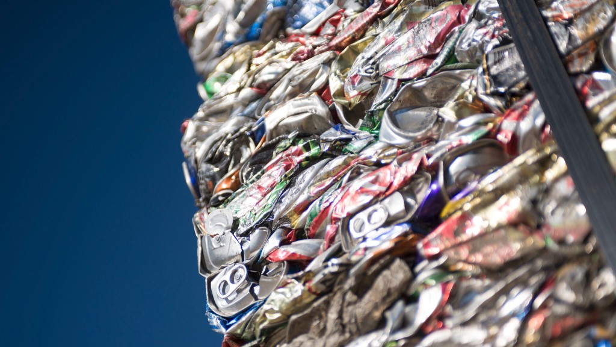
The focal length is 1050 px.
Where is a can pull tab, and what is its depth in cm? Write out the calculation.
Location: (377, 215)
Edges: (350, 232), (403, 199)
Size in the image = √((403 − 350)² + (232 − 199)²) = 62 px
Actual size ≈ 3.0 cm
Distance from the camera = focal length × actual size ÷ size in the image = 1050 × 3.0 ÷ 62 = 50.8 cm
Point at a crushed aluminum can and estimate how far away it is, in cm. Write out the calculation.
Location: (419, 108)
Edges: (382, 141), (471, 70)
Size in the image = √((471 − 382)² + (141 − 70)²) = 114 px
Actual size ≈ 5.7 cm
Distance from the camera = focal length × actual size ÷ size in the image = 1050 × 5.7 ÷ 114 = 52.5 cm
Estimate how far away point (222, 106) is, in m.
0.644
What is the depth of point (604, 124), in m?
0.441
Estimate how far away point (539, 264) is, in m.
0.433
